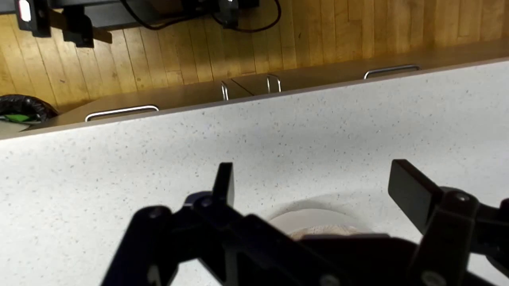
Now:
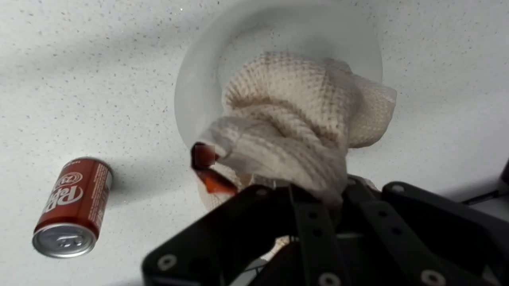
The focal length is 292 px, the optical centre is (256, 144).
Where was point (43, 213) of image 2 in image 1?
out of view
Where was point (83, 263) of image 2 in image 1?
out of view
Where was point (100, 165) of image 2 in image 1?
out of view
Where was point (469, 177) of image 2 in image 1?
out of view
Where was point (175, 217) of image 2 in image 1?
out of view
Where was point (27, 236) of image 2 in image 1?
out of view
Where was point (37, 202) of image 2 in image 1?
out of view
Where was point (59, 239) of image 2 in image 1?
out of view
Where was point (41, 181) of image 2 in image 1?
out of view
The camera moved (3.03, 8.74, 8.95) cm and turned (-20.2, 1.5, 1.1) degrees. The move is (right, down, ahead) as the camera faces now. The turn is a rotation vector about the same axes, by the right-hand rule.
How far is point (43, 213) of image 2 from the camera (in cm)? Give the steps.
Same point in image 1: out of view, so can't triangulate
Depth by eye ≈ 28.7 cm
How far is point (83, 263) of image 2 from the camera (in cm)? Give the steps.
Same point in image 1: out of view, so can't triangulate
Depth by eye ≈ 46.3 cm
